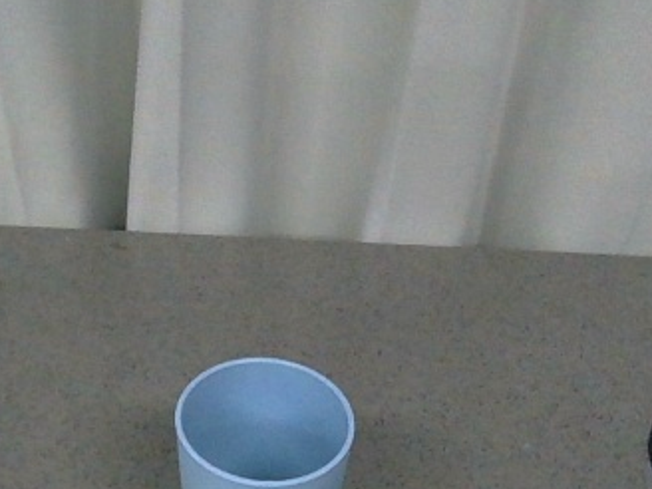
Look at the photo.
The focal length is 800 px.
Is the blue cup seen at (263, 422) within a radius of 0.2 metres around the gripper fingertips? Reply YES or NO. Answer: NO.
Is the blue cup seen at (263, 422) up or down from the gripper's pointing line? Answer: Down.
